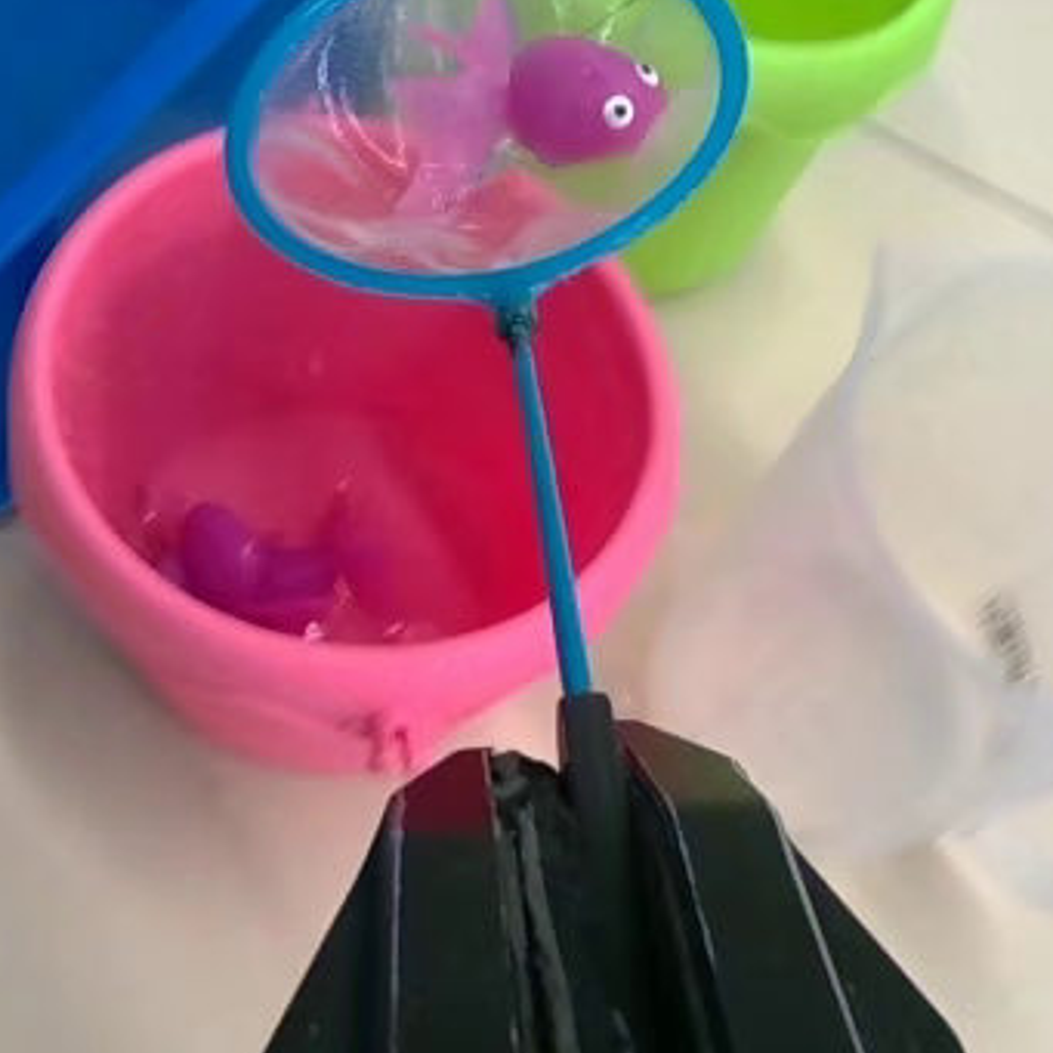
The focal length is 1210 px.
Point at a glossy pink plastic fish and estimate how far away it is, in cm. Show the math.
Position in the image: (578, 88)
Endpoints: (403, 118), (630, 56)
Size in the image = sqrt((630 - 403)^2 + (118 - 56)^2) = 235 px
True size: about 3.4 cm
Depth = focal length * true size / size in the image = 1210 * 3.4 / 235 = 17.5 cm
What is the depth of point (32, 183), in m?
0.22
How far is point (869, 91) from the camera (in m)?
0.26
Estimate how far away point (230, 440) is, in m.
0.27
